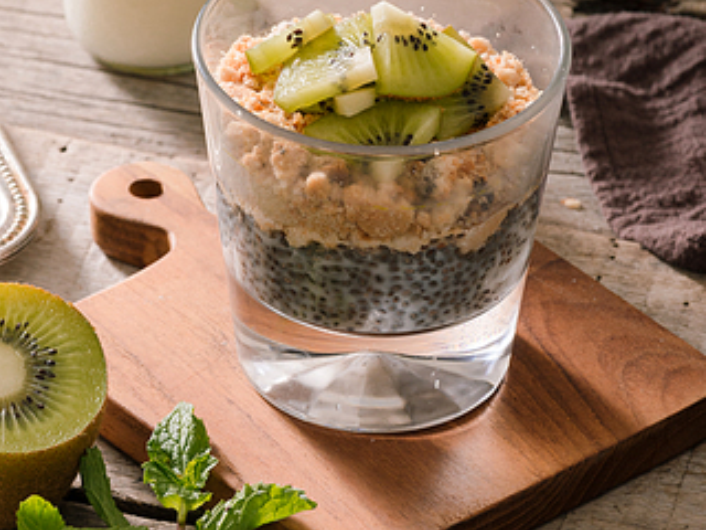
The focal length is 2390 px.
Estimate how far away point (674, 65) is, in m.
0.718
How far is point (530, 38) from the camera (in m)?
0.599
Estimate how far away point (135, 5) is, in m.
0.724
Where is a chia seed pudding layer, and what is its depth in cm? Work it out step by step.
Location: (376, 274)
Edge pixels: (230, 270), (521, 274)
Size in pixels = √((521 - 230)² + (274 - 270)²) = 291 px
True size ≈ 6.7 cm
Distance from the camera = focal length × true size / size in pixels = 2390 × 6.7 / 291 = 55.0 cm
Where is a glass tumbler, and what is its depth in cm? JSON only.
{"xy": [380, 219], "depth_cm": 53.6}
